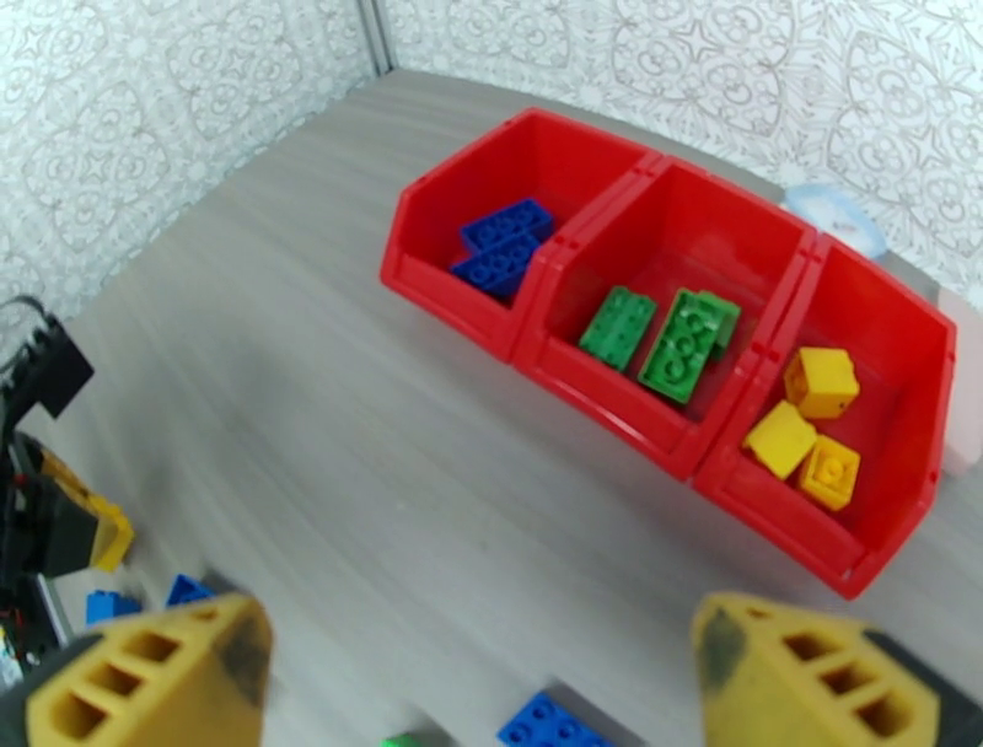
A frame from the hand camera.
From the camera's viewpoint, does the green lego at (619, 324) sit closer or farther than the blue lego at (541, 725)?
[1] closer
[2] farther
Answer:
2
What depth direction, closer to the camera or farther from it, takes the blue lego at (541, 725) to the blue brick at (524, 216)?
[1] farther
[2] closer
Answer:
1
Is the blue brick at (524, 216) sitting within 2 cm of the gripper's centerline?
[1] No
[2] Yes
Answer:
1
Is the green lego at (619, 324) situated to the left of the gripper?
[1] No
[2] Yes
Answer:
1
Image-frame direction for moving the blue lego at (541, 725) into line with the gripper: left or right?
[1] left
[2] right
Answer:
1
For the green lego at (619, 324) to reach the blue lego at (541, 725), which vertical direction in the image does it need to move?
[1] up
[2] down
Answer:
2
